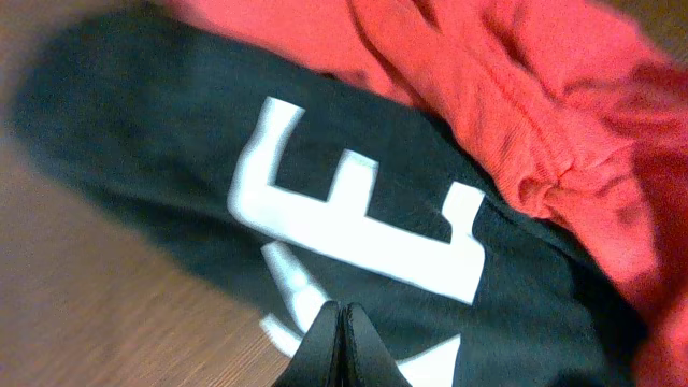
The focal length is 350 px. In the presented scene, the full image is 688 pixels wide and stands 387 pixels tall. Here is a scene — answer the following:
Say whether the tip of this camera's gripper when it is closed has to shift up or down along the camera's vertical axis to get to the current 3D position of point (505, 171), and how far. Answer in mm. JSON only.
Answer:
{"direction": "up", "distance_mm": 42}

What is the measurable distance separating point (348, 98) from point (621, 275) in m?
0.11

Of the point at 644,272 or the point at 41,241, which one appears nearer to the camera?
the point at 644,272

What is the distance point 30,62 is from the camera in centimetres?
16.4

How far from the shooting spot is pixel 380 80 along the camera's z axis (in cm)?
14.0

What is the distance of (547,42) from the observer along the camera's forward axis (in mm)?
117

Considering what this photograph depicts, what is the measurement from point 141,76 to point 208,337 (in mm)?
120

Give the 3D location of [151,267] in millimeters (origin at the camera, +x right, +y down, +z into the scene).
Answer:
(-88, 35, 161)

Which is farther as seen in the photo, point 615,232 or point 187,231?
point 187,231

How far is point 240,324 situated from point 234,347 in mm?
11

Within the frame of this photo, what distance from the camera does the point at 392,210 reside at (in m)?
0.12

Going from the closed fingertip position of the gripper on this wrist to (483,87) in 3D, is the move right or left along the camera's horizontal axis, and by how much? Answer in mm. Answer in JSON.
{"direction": "right", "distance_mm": 48}

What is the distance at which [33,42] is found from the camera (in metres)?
0.16

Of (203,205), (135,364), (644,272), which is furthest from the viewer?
(135,364)

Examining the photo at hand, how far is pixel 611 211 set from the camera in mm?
112

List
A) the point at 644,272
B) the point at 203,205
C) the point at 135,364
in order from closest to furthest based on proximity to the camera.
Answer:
the point at 644,272 < the point at 203,205 < the point at 135,364

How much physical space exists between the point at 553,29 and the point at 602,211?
63 millimetres

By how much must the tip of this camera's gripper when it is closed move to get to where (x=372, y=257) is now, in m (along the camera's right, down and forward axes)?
(0.011, -0.014, 0.020)

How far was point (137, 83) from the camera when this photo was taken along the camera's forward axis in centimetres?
15.2

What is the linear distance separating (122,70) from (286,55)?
76 mm

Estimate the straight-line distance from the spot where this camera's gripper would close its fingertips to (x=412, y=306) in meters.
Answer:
0.03

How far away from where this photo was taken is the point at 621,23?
112 millimetres

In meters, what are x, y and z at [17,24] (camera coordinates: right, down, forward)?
(-0.154, -0.080, 0.165)

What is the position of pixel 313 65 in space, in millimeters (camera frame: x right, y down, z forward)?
(-11, -53, 144)

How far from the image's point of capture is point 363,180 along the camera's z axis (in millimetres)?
121

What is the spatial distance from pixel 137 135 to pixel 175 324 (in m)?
0.09

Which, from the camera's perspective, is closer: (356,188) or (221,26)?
(356,188)
